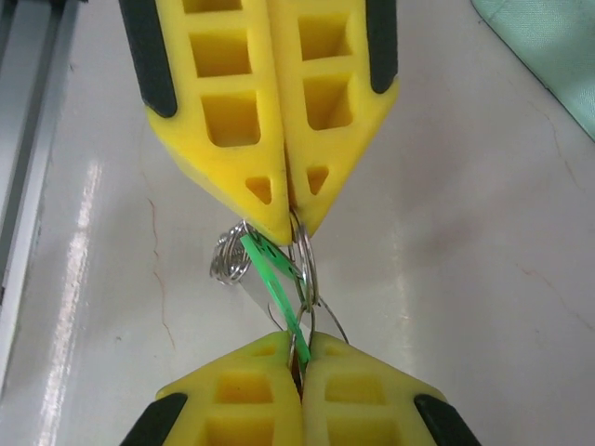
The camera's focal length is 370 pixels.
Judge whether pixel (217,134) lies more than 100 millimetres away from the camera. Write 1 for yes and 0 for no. 0
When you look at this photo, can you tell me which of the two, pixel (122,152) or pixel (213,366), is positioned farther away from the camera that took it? pixel (122,152)
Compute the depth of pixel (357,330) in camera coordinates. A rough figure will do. approximately 243 millimetres
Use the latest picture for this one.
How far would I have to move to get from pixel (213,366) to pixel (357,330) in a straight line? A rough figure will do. approximately 185 millimetres
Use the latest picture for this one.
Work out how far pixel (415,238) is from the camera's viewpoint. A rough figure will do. approximately 273 millimetres
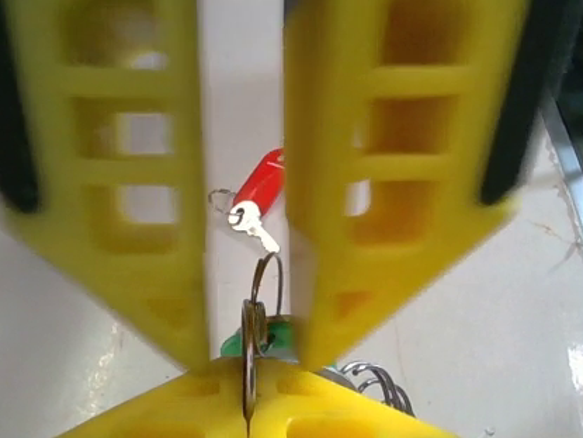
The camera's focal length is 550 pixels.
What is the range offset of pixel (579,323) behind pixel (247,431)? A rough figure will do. approximately 175 millimetres
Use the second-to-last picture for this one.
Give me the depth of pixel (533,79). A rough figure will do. approximately 350 millimetres
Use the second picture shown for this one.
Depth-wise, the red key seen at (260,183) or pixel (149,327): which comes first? pixel (149,327)
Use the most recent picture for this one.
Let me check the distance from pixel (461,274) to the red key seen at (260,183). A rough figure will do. approximately 114 millimetres
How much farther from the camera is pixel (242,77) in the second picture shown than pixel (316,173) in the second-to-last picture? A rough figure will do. 314 millimetres
